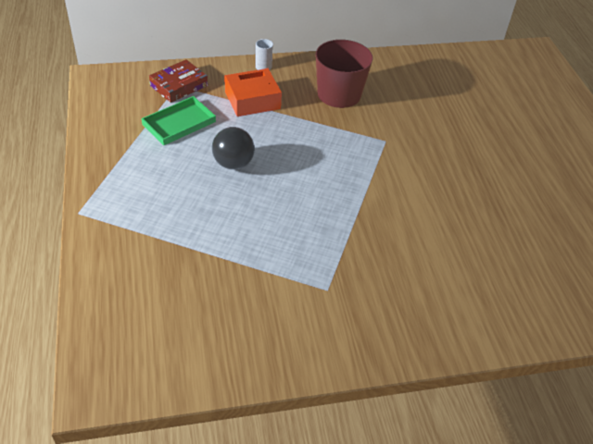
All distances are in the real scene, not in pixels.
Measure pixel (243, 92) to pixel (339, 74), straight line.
approx. 0.177 m

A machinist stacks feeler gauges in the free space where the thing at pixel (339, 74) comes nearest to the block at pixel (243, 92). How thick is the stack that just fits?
approx. 0.076 m

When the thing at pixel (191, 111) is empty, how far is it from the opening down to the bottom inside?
approx. 0.012 m

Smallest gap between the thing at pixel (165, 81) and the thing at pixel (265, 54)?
approx. 0.112 m

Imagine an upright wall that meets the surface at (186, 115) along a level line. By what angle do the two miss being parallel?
approx. 90 deg

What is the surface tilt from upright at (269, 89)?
approx. 89 deg

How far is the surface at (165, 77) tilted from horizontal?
approx. 0 deg

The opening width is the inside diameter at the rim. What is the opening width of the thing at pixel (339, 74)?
approx. 0.102 m

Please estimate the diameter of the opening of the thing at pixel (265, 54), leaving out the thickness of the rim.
approx. 0.031 m

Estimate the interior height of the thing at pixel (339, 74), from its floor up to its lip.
approx. 0.083 m

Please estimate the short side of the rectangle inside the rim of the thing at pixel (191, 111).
approx. 0.067 m

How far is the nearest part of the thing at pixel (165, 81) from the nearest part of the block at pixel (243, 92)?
approx. 0.037 m

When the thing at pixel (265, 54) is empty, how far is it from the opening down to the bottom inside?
approx. 0.049 m

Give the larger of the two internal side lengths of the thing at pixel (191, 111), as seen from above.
approx. 0.107 m

